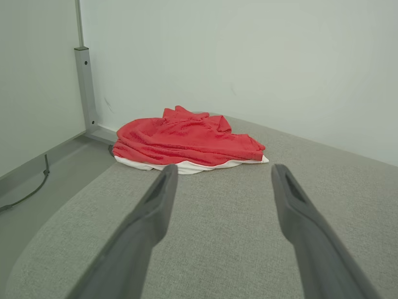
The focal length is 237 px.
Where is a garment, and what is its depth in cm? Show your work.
Pixel: (186, 140)
Endpoints: (117, 132), (264, 150)
Apparent size = √((264 - 117)² + (150 - 132)²) = 148 px
Actual size ≈ 26.3 cm
Distance = focal length · actual size / apparent size = 237 · 26.3 / 148 = 42.1 cm
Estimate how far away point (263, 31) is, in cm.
61.1
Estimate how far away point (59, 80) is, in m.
0.705
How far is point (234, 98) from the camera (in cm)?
71.6
